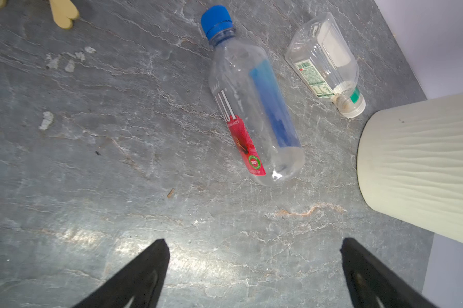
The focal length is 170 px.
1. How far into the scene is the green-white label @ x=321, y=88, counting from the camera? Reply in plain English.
Looking through the camera, the green-white label @ x=321, y=88 is about 26.0 centimeters away.
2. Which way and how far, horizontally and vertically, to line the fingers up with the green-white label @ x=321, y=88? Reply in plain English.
The lateral and vertical move bringing the gripper in line with the green-white label @ x=321, y=88 is 10.8 centimeters to the right and 5.0 centimeters up.
